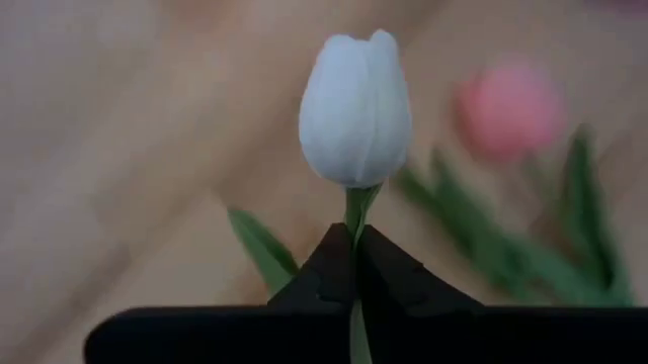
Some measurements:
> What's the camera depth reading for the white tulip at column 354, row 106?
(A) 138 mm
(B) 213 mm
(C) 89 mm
C
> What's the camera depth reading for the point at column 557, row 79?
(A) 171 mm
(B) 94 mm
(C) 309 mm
A
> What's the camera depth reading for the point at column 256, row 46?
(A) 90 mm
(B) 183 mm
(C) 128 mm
B
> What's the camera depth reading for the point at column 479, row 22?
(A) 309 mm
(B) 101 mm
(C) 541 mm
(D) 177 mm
D
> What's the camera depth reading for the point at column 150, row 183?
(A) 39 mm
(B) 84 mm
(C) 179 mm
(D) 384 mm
C
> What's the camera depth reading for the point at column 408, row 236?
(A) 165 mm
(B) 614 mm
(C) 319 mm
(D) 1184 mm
A
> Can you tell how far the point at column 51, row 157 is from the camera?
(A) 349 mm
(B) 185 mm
B
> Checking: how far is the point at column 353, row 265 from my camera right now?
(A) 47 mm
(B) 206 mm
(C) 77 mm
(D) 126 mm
C
